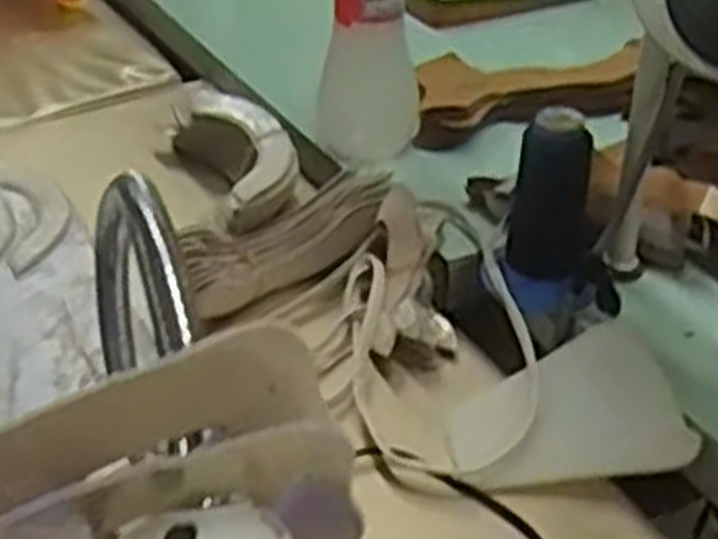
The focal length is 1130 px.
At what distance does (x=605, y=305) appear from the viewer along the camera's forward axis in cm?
64.8

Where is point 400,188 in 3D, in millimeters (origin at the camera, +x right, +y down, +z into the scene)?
(27, -51, 714)

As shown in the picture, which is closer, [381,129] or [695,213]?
[695,213]

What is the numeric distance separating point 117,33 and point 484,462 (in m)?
0.638

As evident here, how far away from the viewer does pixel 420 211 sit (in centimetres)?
71.4

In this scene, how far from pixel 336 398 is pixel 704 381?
0.200 metres

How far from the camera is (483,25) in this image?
1.065 m

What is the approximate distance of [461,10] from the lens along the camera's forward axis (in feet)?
3.393

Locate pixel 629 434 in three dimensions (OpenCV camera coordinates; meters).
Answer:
(0.140, 0.085, 0.588)

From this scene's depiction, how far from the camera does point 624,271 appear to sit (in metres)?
0.684

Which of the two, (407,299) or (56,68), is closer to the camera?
(407,299)

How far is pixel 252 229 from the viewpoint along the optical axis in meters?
0.738

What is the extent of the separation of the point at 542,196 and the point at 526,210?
1.4 centimetres

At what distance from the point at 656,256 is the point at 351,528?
492mm

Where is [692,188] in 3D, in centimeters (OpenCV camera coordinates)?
(19.7, -4.8, 67.0)

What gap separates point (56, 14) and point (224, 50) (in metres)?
0.222

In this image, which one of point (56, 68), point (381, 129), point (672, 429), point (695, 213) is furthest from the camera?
point (56, 68)

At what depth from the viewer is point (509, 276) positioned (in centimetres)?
67.4

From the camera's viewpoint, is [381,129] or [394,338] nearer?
[394,338]

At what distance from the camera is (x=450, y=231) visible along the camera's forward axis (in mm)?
709

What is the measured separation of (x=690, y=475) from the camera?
57.4 centimetres

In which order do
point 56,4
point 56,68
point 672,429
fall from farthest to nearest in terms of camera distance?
point 56,4 > point 56,68 > point 672,429

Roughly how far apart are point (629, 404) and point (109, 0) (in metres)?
0.706
